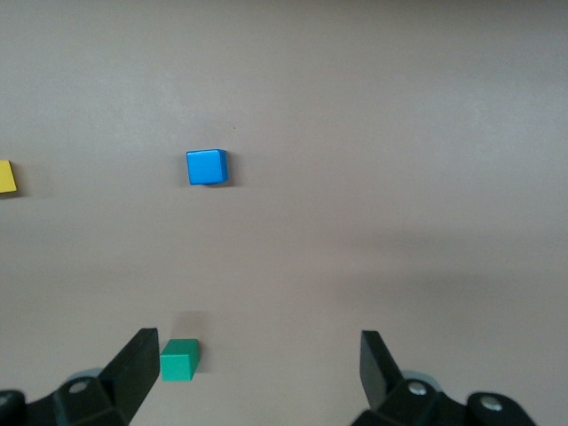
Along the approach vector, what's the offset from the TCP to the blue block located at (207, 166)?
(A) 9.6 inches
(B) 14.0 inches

(B)

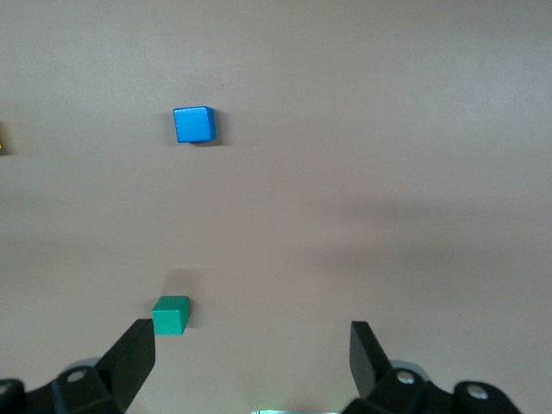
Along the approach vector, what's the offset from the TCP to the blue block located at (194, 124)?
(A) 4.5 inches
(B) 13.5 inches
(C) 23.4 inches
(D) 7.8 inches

(B)

